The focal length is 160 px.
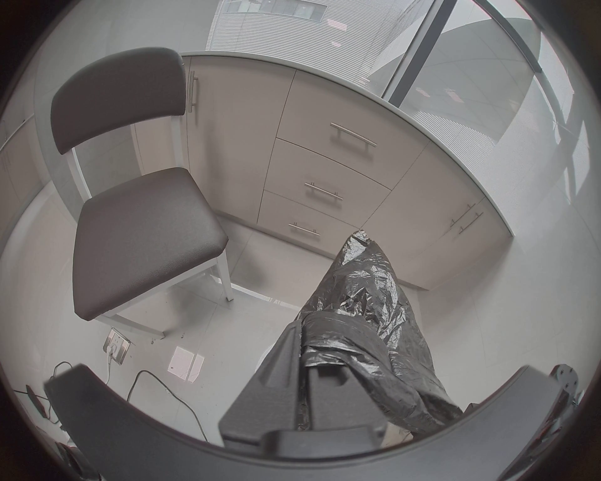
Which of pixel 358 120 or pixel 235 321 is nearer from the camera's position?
pixel 358 120

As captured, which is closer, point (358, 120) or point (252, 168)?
point (358, 120)

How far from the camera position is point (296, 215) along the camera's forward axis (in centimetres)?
71.6

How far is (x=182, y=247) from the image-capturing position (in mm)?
274

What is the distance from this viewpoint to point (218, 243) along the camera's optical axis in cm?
31.7

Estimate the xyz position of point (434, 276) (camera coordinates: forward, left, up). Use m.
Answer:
(0.821, -0.838, -0.220)

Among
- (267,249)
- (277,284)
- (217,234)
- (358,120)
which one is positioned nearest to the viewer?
(217,234)

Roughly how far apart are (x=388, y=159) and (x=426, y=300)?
3.449 feet

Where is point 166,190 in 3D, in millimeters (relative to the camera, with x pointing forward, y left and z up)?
(342, 356, 133)

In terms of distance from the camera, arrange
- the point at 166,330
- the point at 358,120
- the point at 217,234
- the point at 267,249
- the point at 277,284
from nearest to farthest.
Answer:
1. the point at 217,234
2. the point at 358,120
3. the point at 166,330
4. the point at 277,284
5. the point at 267,249

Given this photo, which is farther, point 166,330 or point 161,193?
point 166,330

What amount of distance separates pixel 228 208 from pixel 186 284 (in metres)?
0.415

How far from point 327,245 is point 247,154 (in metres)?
0.552

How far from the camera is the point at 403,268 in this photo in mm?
825

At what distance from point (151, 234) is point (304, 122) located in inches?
19.78

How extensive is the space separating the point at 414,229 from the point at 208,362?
1.008m

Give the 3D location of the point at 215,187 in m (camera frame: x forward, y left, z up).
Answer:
(0.681, 0.394, 0.247)

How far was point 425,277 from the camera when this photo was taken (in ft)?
2.780

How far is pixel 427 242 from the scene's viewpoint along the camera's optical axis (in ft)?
2.150

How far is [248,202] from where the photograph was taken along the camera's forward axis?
0.711 metres

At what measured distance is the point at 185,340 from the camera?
488mm

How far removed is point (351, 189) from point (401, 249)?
42.3 centimetres

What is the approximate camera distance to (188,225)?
30.6cm
